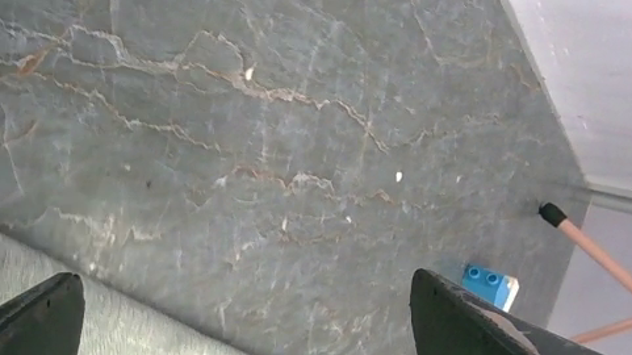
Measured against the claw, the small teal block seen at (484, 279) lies right.
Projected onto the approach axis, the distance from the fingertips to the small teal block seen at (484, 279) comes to 7.2 inches.
